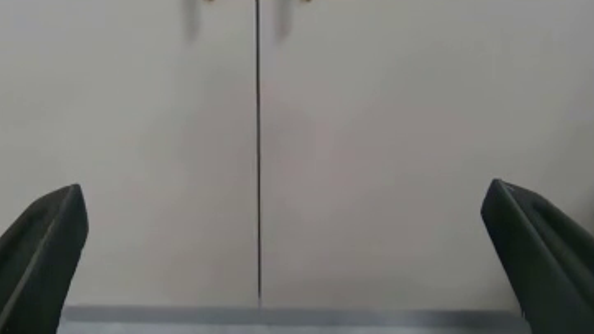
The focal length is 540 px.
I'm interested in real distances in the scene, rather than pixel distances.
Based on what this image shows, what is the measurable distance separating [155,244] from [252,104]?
24.6 centimetres

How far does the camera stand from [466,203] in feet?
2.177

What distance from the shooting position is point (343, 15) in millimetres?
511

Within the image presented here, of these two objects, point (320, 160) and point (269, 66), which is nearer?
point (269, 66)

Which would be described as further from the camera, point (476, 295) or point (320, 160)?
point (476, 295)

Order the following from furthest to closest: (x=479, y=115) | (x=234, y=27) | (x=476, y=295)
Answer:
(x=476, y=295) > (x=479, y=115) > (x=234, y=27)

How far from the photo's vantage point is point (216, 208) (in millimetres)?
650

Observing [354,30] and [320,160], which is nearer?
[354,30]

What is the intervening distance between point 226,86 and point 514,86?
0.946 ft

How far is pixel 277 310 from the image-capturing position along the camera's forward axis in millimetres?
835

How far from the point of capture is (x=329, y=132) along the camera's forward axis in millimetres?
590

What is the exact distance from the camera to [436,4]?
51.0 cm

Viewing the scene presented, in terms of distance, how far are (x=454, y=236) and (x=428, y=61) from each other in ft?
0.837

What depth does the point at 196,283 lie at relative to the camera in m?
0.737

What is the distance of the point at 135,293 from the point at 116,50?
0.376 meters

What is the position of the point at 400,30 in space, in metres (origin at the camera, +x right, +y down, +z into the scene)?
(0.095, -0.125, 0.523)

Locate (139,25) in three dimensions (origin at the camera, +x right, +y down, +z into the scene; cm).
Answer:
(-14.8, -13.1, 50.3)

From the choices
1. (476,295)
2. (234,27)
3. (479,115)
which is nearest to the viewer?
(234,27)

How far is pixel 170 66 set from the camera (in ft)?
1.740

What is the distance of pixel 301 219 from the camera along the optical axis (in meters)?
0.669

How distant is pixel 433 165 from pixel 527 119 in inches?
4.14

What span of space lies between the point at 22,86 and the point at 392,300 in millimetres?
559

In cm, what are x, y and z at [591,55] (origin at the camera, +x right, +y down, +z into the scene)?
(28.0, -10.5, 54.8)
